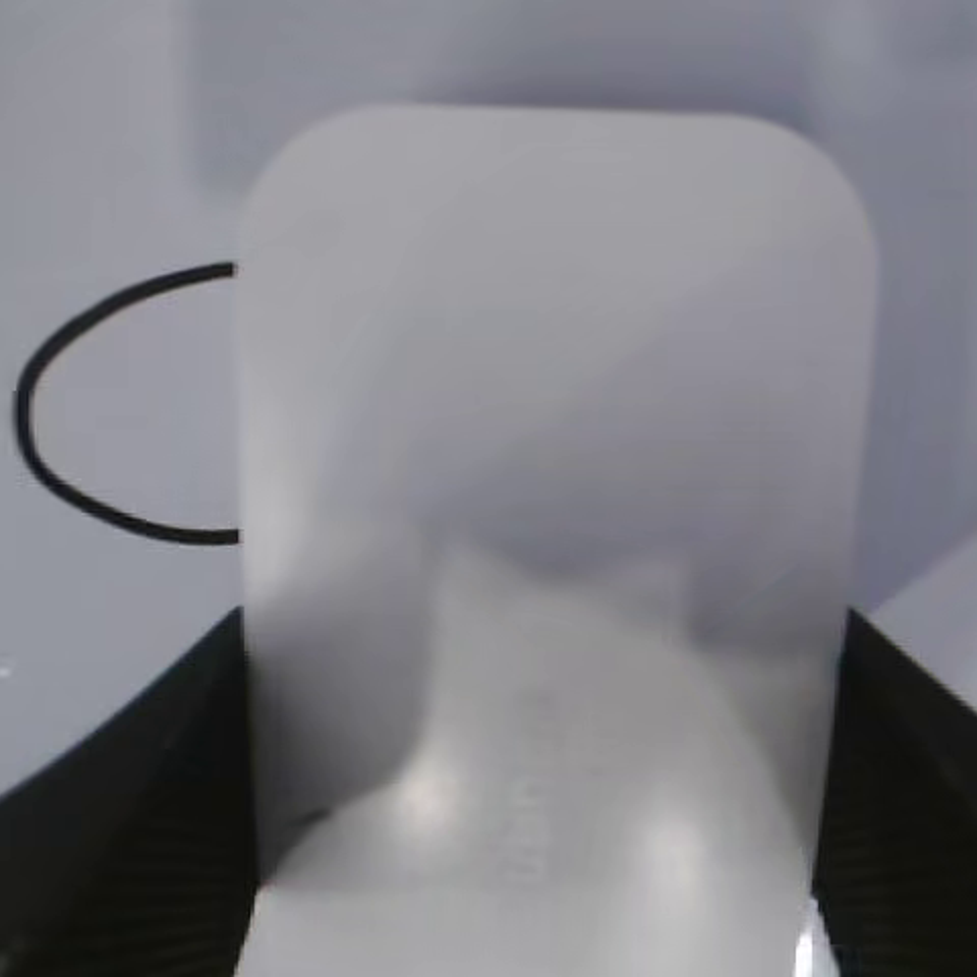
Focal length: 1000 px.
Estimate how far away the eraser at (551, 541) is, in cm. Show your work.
True size ≈ 6.2 cm
Edges: (243, 541), (853, 541)
Apparent size = 853 - 243 = 610 px
Distance = focal length * true size / apparent size = 1000 * 6.2 / 610 = 10.2 cm
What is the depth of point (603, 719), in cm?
10.5
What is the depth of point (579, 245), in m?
0.094
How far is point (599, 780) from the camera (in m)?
0.107
